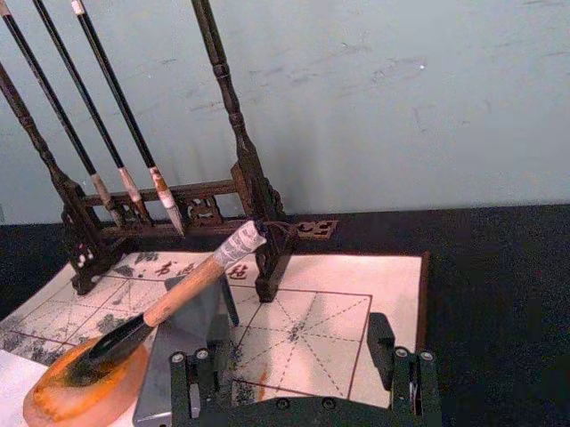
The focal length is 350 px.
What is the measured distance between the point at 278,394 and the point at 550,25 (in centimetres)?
35.5

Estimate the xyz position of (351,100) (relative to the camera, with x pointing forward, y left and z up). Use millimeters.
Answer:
(364, -71, 119)

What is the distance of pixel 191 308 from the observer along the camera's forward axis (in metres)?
0.25

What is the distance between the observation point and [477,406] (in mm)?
206

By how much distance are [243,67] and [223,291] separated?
0.25 meters

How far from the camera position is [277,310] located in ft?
1.04

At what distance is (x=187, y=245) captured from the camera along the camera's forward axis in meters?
0.46

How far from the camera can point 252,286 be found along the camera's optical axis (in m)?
0.35

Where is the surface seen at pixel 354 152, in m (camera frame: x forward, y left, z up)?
(0.394, -0.081, 0.069)

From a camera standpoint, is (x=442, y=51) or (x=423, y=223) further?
(x=423, y=223)

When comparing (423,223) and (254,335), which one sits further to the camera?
(423,223)

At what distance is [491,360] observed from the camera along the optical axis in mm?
227

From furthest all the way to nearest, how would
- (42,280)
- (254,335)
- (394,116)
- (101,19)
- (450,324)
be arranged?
(42,280) > (101,19) > (394,116) > (254,335) > (450,324)

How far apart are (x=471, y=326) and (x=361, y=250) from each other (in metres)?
0.13

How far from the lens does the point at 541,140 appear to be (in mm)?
322

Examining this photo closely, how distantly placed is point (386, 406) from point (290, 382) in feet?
0.22

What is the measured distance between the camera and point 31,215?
0.72 m

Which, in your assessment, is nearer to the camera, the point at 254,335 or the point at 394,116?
the point at 254,335

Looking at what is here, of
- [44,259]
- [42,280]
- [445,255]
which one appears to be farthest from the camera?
[44,259]

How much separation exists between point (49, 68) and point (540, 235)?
2.049ft

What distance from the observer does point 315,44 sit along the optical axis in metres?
0.35

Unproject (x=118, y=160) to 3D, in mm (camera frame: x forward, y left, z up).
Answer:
(350, 165, 54)

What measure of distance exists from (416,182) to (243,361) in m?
0.26
